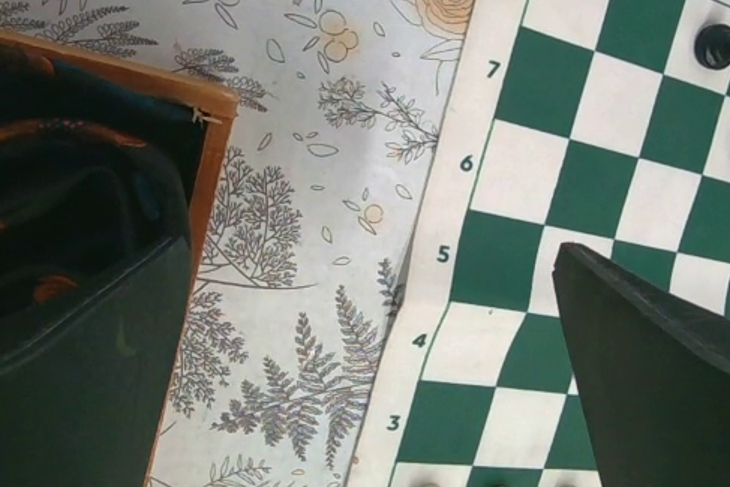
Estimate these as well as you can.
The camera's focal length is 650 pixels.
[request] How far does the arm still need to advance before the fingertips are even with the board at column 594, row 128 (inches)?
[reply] 4.1 inches
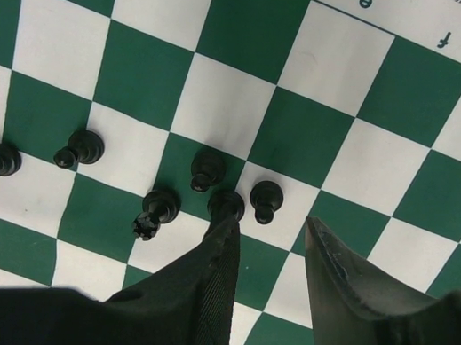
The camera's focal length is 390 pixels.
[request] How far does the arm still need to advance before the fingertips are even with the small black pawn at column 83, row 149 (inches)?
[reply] 1.4 inches
